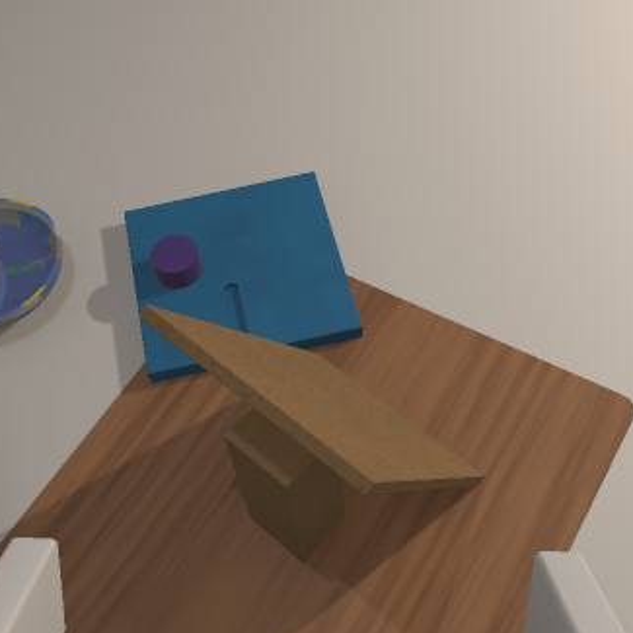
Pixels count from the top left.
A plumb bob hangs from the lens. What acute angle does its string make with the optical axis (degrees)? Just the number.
35

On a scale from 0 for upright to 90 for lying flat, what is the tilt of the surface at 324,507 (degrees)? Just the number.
0

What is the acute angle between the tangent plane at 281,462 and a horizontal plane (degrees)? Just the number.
0

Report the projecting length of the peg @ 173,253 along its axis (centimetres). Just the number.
1.7

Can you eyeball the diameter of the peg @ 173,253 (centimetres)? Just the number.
3.2

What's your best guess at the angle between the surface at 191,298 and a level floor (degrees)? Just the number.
0

